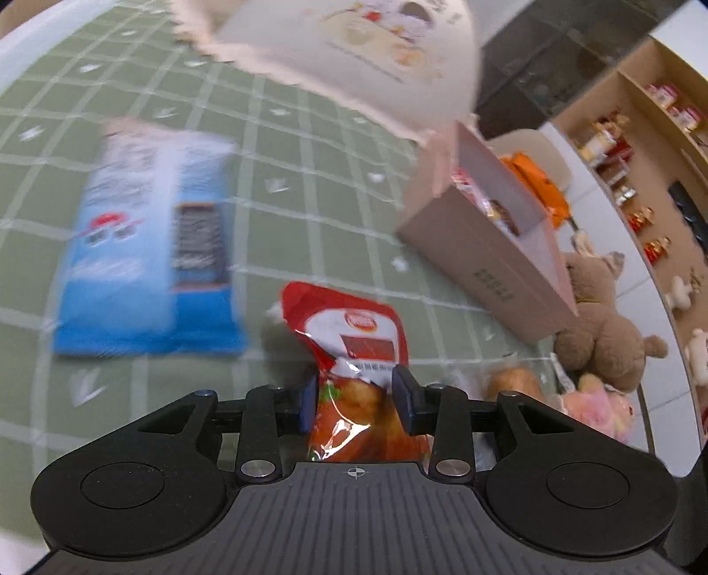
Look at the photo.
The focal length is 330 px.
Estimate the distance from the camera to the blue packet @ <146, 248>. [cm]
Answer:
12.8 cm
From where the camera sits, does the red chicken-snack packet @ <354, 327> lie nearer than the pink box @ <482, 257>? Answer yes or no.
Answer:
Yes
What distance is the spot at <284, 105> from the camera at? [cm]
Answer:
27.5 cm
Is the spot at <590, 221> further away from the camera than the spot at <390, 183>? Answer yes or no.
Answer:
Yes
Looking at this photo, what's the depth of the spot at <203, 408>? [cm]
Answer:
8.0 cm
Find out if the spot at <315, 156> is farther than 10 cm from the camera
Answer yes or no.
Answer:
Yes
distance from camera to the spot at <526, 70>? [cm]
Answer:
128.2 cm
Depth estimate for the spot at <618, 385>, please. [cm]
Answer:
29.6 cm
